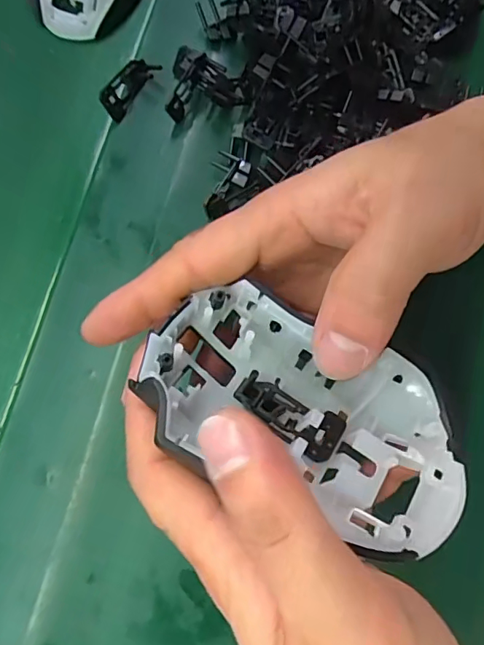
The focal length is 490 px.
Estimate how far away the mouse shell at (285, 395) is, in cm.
17.6
